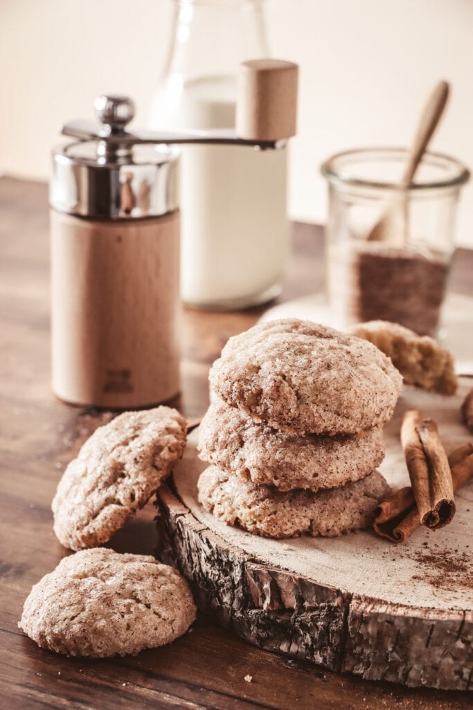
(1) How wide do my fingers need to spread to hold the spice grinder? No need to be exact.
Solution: 6 centimeters.
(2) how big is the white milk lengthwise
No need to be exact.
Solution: 12 centimeters.
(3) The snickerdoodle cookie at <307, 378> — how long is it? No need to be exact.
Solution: 7 centimeters.
